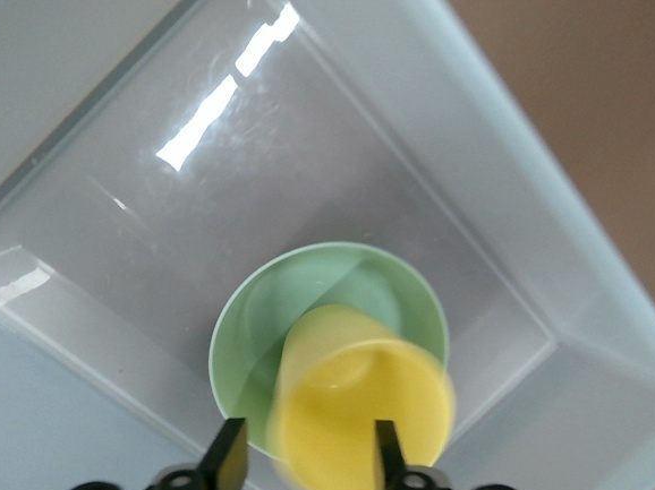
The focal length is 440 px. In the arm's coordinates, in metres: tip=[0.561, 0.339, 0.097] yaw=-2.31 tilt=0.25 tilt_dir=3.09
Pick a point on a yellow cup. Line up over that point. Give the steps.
Yellow cup: at (350, 374)
Going straight down, the gripper lands at: (293, 341)
Error right in the picture: about 0.032 m
Error up in the picture: about -0.023 m
Picture right, in the arm's axes = (cos(yaw), sin(yaw)) = (cos(-2.31), sin(-2.31)) = (-0.674, -0.739)
Picture up, in the arm's axes = (-sin(yaw), cos(yaw)) = (0.739, -0.674)
Move = error right * picture right + error up * picture up = 0.032 * (-0.674, -0.739) + (-0.023) * (0.739, -0.674) = (-0.039, -0.008) m
Target = tip + move = (0.561, 0.339) + (-0.039, -0.008) = (0.522, 0.331) m
Length of the move = sqrt((-0.039)^2 + (-0.008)^2) = 0.040 m
Lined up before moving (within 0.02 m)? 0.040 >= 0.02, so no
